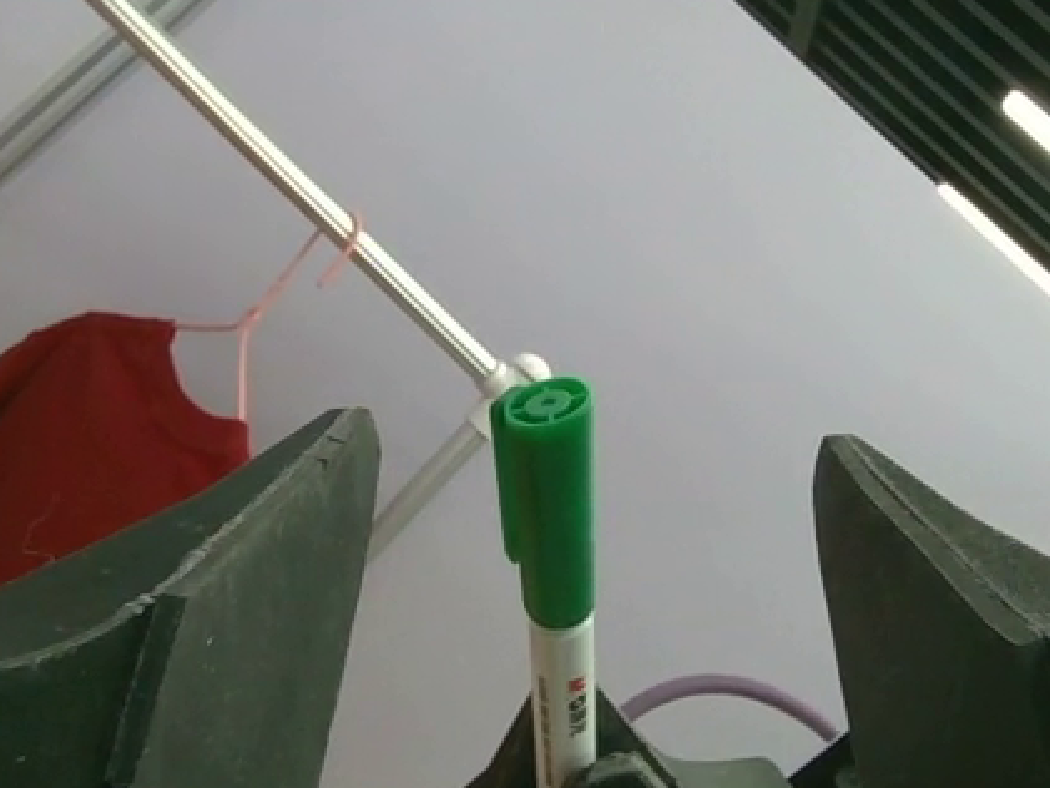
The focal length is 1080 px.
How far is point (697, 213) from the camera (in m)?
0.910
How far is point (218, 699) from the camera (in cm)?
9.1
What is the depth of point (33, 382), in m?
0.776
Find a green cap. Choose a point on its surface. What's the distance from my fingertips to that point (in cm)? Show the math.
Where the fingertips would meet: pixel (590, 447), depth ≈ 14.9 cm
Green cap: pixel (542, 412), depth ≈ 13.5 cm
Forward = object depth - fingertip depth = 13.5 - 14.9 = -1.4 cm
Right of the fingertips ≈ -0.6 cm
Down from the fingertips ≈ -0.6 cm
Total distance = √(forward² + right² + down²) = √((-1.4)² + (-0.6)² + (-0.6)²) = 1.6 cm
